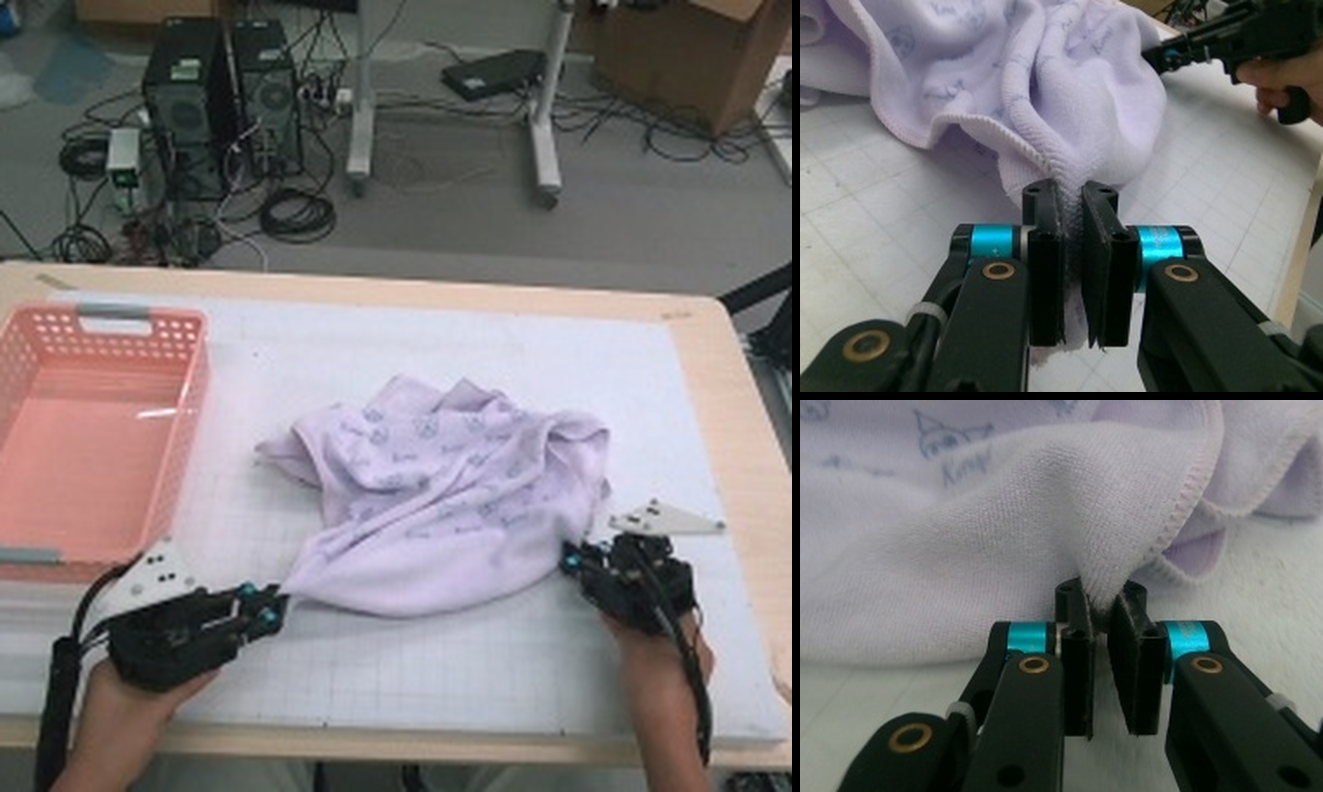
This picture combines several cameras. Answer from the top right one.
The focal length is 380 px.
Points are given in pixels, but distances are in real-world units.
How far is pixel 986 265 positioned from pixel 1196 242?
0.047 m

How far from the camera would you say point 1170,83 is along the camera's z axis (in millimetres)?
359

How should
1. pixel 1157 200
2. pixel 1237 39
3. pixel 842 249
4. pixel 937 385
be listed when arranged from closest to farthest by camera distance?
1. pixel 937 385
2. pixel 842 249
3. pixel 1157 200
4. pixel 1237 39

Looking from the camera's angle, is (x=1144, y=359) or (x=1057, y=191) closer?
(x=1144, y=359)

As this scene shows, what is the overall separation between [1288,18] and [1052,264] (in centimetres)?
29.4

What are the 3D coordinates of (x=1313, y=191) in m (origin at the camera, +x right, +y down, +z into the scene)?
(0.185, -0.003, 0.293)

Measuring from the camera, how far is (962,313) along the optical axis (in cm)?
5.8

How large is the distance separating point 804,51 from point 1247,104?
374 millimetres

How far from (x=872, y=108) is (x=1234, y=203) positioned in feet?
0.737

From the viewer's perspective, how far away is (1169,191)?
23.2cm

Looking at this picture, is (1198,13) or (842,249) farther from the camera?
(1198,13)

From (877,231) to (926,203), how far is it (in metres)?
0.025

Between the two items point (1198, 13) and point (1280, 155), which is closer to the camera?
point (1280, 155)

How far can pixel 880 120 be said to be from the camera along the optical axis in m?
0.186

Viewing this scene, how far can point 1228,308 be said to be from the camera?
0.064m

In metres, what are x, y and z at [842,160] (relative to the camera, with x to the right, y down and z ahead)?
(-0.101, -0.017, 0.166)

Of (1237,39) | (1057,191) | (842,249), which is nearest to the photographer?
(1057,191)

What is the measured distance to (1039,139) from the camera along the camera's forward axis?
116 millimetres

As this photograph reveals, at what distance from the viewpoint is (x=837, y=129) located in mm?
179

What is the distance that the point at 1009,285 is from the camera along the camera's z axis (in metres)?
0.066

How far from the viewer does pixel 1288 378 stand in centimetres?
5.1

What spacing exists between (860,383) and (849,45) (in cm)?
19.3

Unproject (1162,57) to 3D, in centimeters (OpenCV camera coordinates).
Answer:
(8.5, -11.8, 32.9)
